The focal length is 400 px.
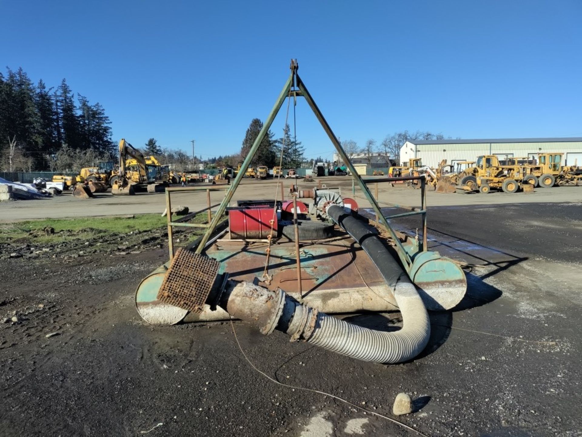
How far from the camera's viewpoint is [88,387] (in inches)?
129

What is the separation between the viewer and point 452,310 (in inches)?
188

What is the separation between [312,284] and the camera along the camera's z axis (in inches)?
184

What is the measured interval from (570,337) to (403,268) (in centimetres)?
197

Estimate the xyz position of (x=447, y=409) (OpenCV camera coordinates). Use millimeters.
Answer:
(1133, 1376, 2855)

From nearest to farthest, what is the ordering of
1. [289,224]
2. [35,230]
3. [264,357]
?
[264,357]
[289,224]
[35,230]

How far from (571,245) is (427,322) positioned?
23.7 feet

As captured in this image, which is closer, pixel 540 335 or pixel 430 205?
pixel 540 335

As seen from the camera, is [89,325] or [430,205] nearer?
[89,325]

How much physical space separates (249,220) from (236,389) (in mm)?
3567

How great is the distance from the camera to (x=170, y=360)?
12.2 ft

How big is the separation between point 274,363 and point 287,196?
30.7 feet

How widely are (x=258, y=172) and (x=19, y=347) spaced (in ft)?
184

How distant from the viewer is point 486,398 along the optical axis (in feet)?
9.78

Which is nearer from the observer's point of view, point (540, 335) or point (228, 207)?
point (540, 335)

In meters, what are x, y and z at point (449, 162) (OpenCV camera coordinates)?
(26.48, -9.35, 66.12)

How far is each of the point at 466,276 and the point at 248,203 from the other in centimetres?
457

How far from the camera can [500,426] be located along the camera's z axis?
2656 millimetres

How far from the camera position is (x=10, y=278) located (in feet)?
22.5

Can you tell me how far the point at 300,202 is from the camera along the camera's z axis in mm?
8625

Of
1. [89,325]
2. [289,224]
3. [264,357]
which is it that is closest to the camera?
[264,357]

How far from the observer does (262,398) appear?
9.99 ft

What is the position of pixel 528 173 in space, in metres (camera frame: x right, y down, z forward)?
(17.14, -3.23, 28.55)
